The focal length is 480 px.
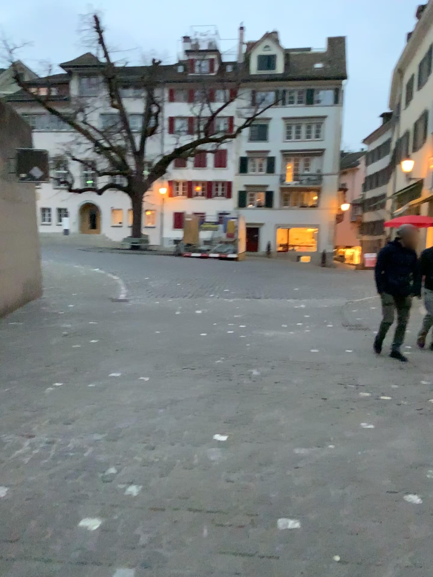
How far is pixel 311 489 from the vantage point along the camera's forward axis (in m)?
2.68

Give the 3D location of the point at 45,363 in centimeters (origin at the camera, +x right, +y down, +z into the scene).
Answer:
(-170, 81, 476)

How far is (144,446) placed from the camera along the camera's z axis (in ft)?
10.2

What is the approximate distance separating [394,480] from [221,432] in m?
1.17

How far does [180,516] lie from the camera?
7.70ft

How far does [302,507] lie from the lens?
2488mm

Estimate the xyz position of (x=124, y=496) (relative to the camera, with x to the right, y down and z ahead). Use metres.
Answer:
(-0.48, 1.12, 2.49)

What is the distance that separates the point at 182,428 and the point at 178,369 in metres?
1.44

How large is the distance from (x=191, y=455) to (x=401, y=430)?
5.55 feet

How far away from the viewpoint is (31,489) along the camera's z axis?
250cm

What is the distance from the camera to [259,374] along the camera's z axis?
16.0 feet

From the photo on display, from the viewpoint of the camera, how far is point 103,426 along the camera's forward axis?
338cm

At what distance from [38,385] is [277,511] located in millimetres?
2542

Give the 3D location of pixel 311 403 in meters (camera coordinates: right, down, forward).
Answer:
(0.83, 1.05, 4.12)

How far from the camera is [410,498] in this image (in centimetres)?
266

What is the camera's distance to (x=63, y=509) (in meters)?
2.34
